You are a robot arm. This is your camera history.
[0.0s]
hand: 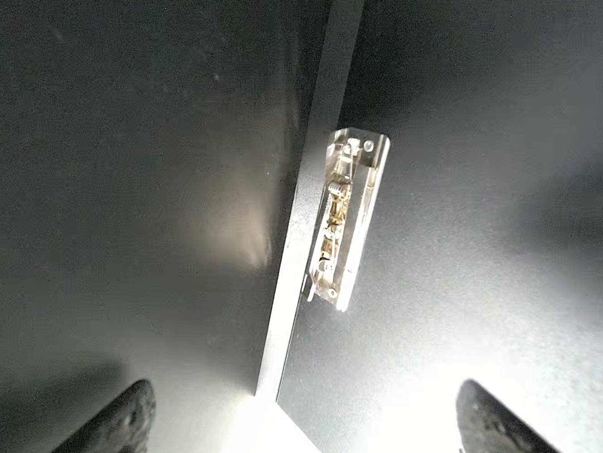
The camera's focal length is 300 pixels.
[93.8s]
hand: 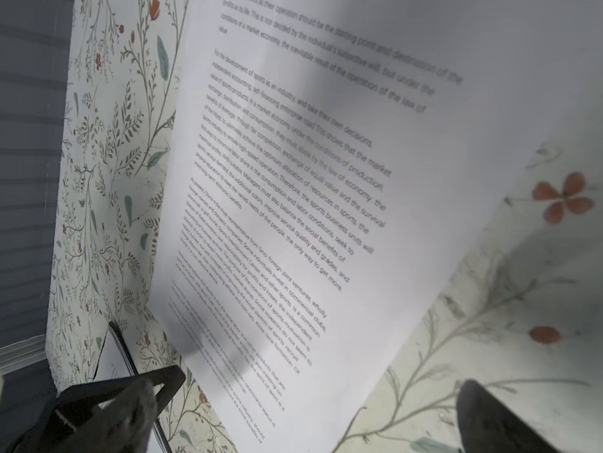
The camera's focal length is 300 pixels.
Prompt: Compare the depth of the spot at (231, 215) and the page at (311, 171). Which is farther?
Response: The spot at (231, 215).

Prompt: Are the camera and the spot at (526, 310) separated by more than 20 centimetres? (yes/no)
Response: No.

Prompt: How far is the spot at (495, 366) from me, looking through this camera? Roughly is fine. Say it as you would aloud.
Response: Eleven centimetres.

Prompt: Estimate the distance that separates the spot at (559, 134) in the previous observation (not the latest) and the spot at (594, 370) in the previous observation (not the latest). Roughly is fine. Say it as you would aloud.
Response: Eight centimetres.

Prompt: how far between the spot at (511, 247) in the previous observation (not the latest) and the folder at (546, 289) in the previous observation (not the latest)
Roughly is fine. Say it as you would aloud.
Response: Two centimetres.

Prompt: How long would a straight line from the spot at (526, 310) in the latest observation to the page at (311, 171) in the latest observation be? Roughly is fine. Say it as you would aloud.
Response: Ten centimetres.

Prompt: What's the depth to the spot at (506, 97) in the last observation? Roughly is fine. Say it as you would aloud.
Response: Ten centimetres.

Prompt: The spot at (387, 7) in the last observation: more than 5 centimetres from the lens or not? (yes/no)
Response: Yes.

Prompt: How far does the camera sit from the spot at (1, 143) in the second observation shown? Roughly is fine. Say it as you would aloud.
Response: Forty-four centimetres.

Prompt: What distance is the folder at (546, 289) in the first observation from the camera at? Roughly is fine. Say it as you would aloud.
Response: Twelve centimetres.

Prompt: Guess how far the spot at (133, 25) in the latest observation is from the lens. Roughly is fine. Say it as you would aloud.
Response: Twenty-five centimetres.

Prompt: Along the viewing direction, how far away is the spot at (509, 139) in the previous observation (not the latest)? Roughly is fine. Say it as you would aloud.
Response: Twelve centimetres.

